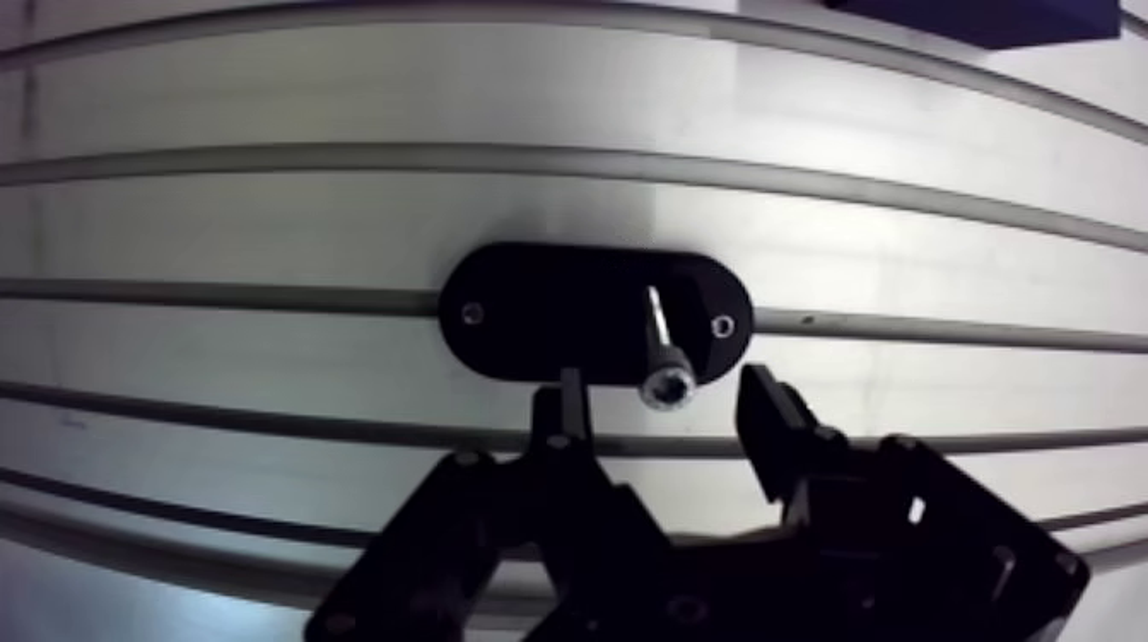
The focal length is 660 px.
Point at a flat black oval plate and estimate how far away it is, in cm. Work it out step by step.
Location: (547, 308)
Endpoints: (439, 308), (753, 324)
Apparent span = √((753 - 439)² + (324 - 308)²) = 314 px
Real span ≈ 10.4 cm
Distance from the camera = focal length · real span / apparent span = 660 · 10.4 / 314 = 21.9 cm
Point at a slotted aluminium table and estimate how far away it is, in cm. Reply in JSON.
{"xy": [257, 105], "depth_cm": 20.0}
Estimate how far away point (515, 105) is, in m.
0.201
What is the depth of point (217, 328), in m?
0.223
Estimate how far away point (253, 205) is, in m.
0.210
